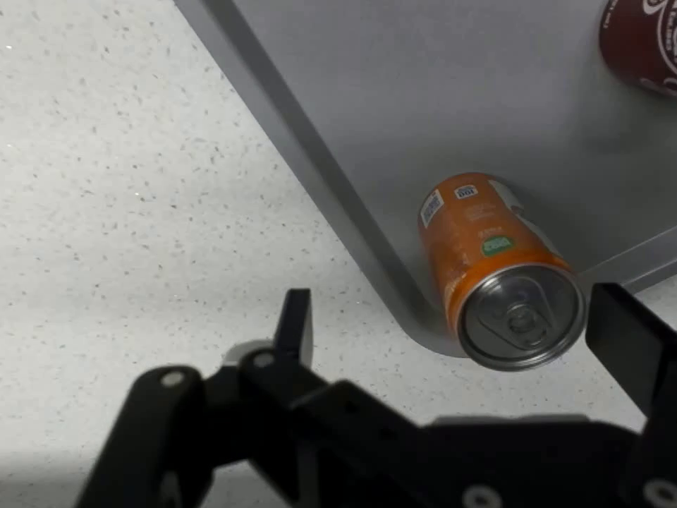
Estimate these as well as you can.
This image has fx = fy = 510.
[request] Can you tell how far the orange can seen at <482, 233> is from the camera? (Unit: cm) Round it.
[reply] 22
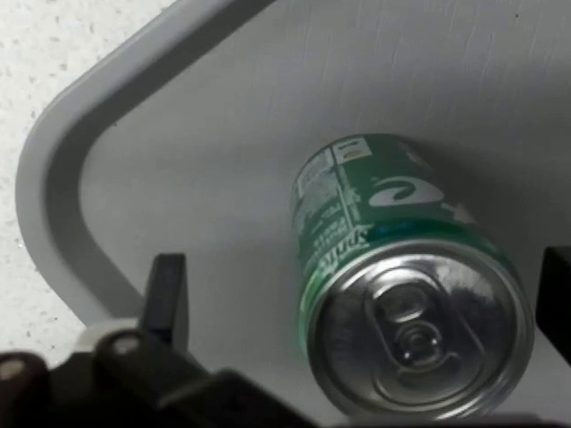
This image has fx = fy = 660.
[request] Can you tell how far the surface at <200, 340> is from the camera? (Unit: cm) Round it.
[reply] 28
